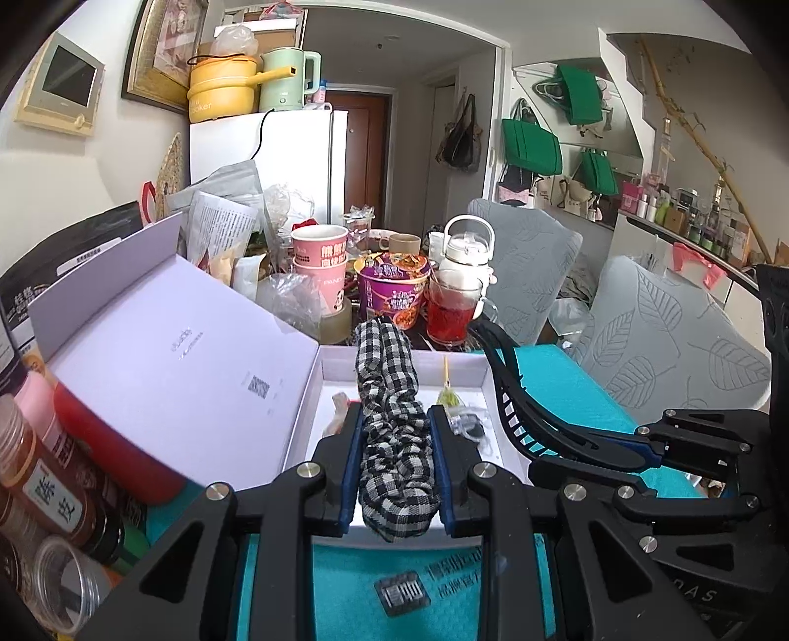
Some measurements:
A string stretched from the box stand pink cups seen at (320,256) to the white kettle seen at (466,252) would measure 24.8 centimetres.
A string stretched from the black-and-white checked hair clip seen at (391,395) to the purple noodle bowl seen at (394,291) would measure 37.7 centimetres.
Edge to edge, the black-and-white checked hair clip spans 2.4 centimetres.
Of the two, the purple noodle bowl and the box stand pink cups, the farther is the purple noodle bowl.
